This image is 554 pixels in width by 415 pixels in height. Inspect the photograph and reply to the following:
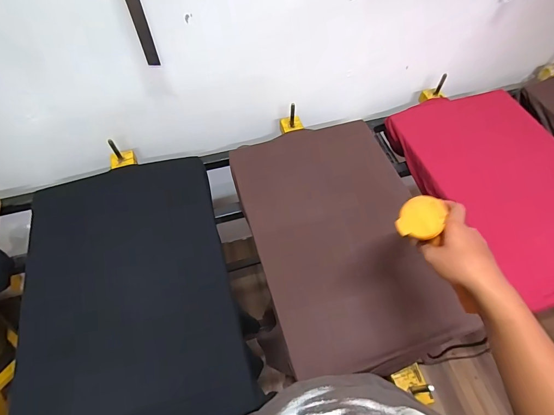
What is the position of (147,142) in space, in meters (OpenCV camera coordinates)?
(-0.397, -0.198, 0.995)

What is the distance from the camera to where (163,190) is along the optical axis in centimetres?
71.3

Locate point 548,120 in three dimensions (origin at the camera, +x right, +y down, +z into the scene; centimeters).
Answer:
(83.9, -27.0, 97.9)

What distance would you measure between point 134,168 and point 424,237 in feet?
1.887

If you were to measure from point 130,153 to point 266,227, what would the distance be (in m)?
0.457

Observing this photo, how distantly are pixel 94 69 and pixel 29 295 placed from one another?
1.745 feet

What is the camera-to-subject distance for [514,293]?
1.286 feet

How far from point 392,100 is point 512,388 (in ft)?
2.956

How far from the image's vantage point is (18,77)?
763 millimetres

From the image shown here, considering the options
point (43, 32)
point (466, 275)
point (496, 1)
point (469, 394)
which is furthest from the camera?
point (469, 394)

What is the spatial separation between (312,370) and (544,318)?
1515 millimetres

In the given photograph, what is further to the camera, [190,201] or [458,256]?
[190,201]

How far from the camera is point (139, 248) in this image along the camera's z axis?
644 mm

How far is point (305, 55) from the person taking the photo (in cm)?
90.2

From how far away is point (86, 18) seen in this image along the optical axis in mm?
701

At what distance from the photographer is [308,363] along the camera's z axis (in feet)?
2.012

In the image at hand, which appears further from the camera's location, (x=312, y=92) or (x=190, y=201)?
(x=312, y=92)

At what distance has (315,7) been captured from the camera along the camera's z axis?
80.4 centimetres

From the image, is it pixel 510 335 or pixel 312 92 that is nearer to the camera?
pixel 510 335

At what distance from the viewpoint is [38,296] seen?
2.098ft

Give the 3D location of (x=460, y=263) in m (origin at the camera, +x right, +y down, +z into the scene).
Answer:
(0.249, 0.077, 0.433)

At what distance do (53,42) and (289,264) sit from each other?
2.353 ft

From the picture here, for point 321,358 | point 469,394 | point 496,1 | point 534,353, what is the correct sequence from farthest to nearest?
point 469,394 > point 496,1 > point 321,358 > point 534,353
